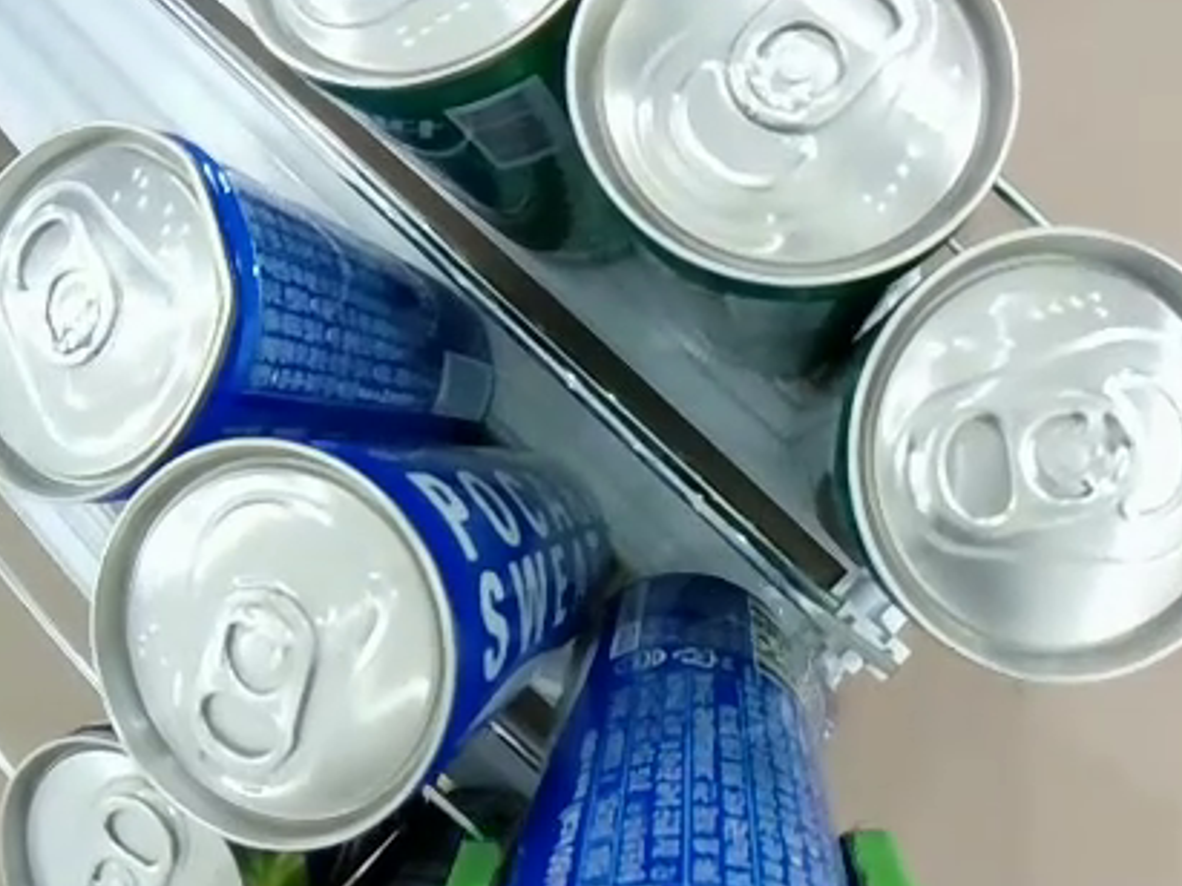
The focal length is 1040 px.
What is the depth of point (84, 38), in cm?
24.9
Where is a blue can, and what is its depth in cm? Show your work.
Position in the image: (323, 611)
Edges: (341, 841), (356, 447)
Size in pixels = sqrt((356 - 341)^2 + (841 - 447)^2) = 394 px
Physical size ≈ 4.9 cm
Distance = focal length * physical size / size in pixels = 1040 * 4.9 / 394 = 12.9 cm
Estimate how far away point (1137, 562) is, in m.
0.114
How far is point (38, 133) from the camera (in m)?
0.253
